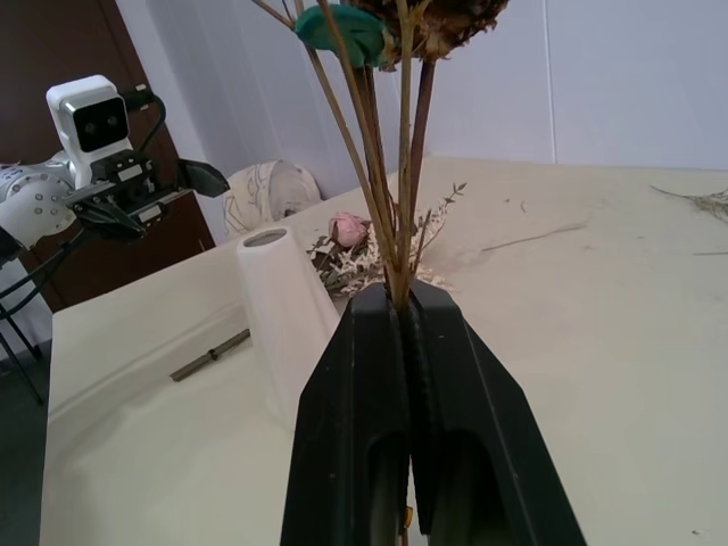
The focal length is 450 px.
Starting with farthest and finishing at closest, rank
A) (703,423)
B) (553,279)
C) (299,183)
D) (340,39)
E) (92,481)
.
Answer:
(299,183)
(553,279)
(92,481)
(703,423)
(340,39)

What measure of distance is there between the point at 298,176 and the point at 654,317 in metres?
1.091

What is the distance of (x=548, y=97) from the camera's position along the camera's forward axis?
0.720 meters

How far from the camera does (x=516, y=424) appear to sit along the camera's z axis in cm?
6.0

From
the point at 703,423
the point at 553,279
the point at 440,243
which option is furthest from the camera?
the point at 440,243

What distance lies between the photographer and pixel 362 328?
0.247ft

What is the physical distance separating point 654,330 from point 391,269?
329 millimetres

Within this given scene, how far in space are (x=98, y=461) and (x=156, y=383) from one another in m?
0.094

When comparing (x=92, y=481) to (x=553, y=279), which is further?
(x=553, y=279)

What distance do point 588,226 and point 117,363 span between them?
55.2 cm

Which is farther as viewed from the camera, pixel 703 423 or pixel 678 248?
pixel 678 248

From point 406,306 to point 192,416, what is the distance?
34.8cm

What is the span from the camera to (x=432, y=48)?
9.3 cm

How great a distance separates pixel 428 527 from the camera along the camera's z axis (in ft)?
0.223

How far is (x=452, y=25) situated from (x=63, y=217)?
0.423m

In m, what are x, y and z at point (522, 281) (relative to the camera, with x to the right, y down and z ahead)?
(0.163, 0.011, 0.444)

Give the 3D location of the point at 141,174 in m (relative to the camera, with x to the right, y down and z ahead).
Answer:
(-0.175, -0.078, 0.364)

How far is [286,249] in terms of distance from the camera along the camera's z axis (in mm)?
293

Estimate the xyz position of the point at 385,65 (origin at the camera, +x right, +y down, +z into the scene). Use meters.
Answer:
(0.006, -0.042, 0.093)

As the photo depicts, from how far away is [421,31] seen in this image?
0.295 feet

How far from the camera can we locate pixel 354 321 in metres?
0.078

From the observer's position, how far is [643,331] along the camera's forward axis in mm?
334

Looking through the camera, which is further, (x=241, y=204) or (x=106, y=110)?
(x=241, y=204)
